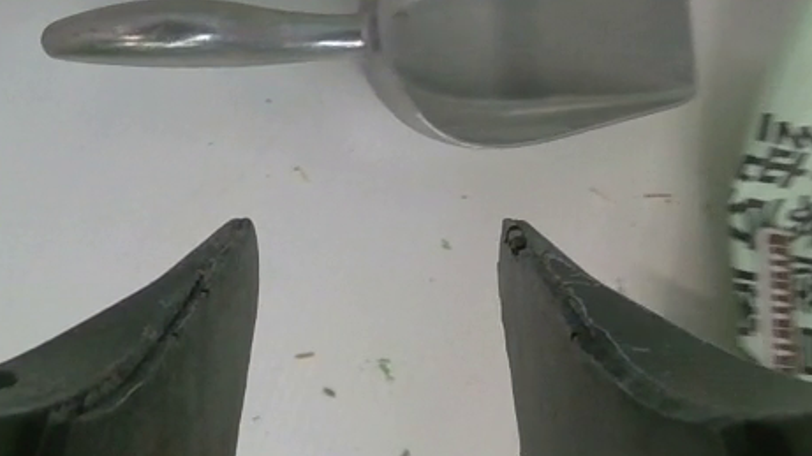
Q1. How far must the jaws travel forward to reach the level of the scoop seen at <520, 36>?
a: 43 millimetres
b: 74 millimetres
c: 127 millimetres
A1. c: 127 millimetres

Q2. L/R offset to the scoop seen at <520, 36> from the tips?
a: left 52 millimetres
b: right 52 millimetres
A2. b: right 52 millimetres

